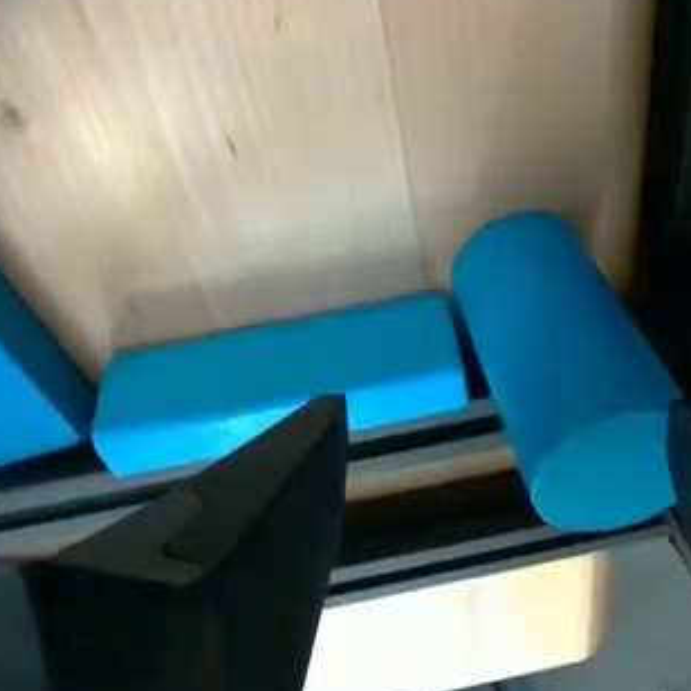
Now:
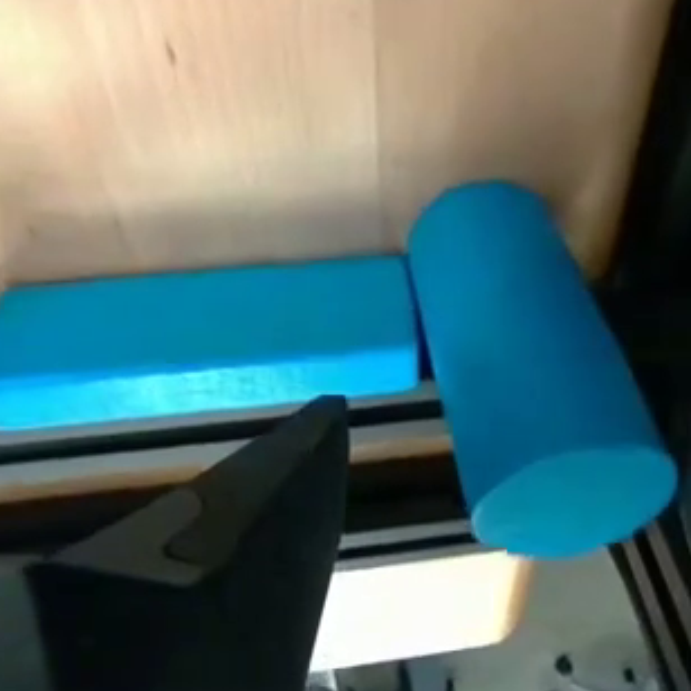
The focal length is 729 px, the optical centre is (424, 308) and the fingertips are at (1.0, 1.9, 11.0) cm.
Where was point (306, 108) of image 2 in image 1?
[346, 175]
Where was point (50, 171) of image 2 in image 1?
[143, 254]
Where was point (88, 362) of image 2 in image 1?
[187, 410]
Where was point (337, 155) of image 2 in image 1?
[378, 210]
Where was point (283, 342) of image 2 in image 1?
[348, 374]
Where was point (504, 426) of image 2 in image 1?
[547, 414]
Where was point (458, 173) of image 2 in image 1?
[487, 212]
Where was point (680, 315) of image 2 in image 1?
out of view
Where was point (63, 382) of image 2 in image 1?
[169, 429]
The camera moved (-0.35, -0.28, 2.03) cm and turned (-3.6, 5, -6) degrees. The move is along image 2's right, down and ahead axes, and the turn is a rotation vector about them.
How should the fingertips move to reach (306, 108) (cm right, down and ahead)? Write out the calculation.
Same point in image 1: (346, 175)
Lens distortion: small
With the camera's turn undone = (346, 175) rotated by (3.6, -5, 6) degrees = (297, 114)
Shift in x = 297 - 306 = -9 px, too small to triangulate
Depth: about 11.7 cm
Right of the camera = (x - centre x) * depth / focal length = (306 - 424) * 11.7 / 729 = -1.9 cm
Down from the camera = (y - centre y) * depth / focal length = (108 - 308) * 11.7 / 729 = -3.2 cm
From the fingertips = (right, down, depth) - fingertips = (-1.9, -3.2, 11.7) - (1.0, 1.9, 11.0) = (-2.9, -5.1, 0.7) cm
Would closing now pinch that exact spot? no
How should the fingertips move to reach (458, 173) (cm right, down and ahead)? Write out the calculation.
Same point in image 1: (487, 212)
Lens distortion: small
With the camera's turn undone = (487, 212) rotated by (3.6, -5, 6) degrees = (436, 169)
Shift in x = 436 - 458 = -22 px
Pixels from centre = 436 - 424 = 12 px
Depth = (focal length * move right - pixels from centre * move ahead) / shift = (729 * (-0.35) - 12 * 2.03) / (-22) = (-255.15 - 24.36) / (-22) = -279.51 / (-22) = 12.7 cm
Right of the camera = (x - centre x) * depth / focal length = (458 - 424) * 12.7 / 729 = 0.6 cm
Down from the camera = (y - centre y) * depth / focal length = (173 - 308) * 12.7 / 729 = -2.4 cm
From the fingertips = (right, down, depth) - fingertips = (0.6, -2.4, 12.7) - (1.0, 1.9, 11.0) = (-0.4, -4.3, 1.7) cm
Would closing now pinch that exact spot? no
